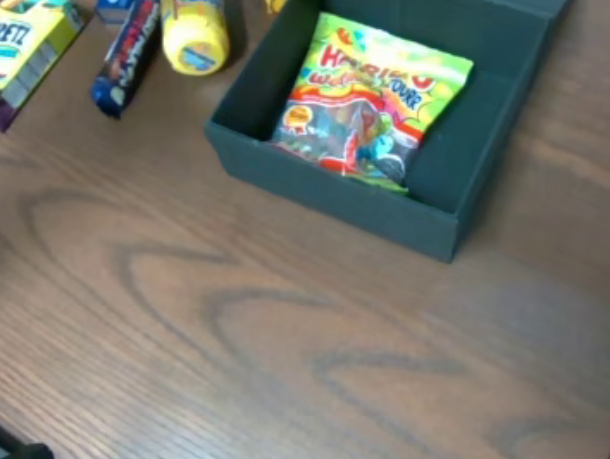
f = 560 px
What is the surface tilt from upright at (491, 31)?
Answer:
approx. 1 degree
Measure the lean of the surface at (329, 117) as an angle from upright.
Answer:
approx. 80 degrees
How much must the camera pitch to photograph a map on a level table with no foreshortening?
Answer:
approx. 27 degrees
